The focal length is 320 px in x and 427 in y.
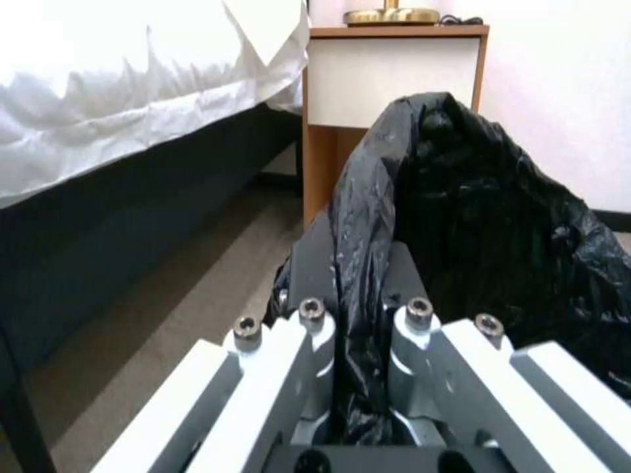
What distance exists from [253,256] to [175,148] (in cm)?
43.0

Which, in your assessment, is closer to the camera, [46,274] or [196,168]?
[46,274]

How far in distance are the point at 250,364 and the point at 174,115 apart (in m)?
0.419

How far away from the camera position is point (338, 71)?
741mm

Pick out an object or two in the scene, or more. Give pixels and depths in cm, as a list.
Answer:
- black bag (368, 217): 11.1 cm

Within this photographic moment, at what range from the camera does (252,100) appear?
1.998 feet

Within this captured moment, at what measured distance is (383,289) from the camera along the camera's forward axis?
3.86 inches

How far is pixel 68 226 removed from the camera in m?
0.354

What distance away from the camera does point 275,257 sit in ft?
2.956

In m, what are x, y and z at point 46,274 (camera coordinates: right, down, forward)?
(-0.286, 0.032, 0.339)

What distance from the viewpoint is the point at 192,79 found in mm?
449

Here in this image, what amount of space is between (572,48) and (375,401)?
117.9 centimetres

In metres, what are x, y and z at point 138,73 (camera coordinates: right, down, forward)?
(-0.199, -0.137, 0.360)

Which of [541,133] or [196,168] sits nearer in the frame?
[196,168]

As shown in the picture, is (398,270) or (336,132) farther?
(336,132)

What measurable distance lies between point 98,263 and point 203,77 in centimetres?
24.0

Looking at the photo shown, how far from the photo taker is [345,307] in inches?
3.88

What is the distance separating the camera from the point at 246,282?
81.5 cm
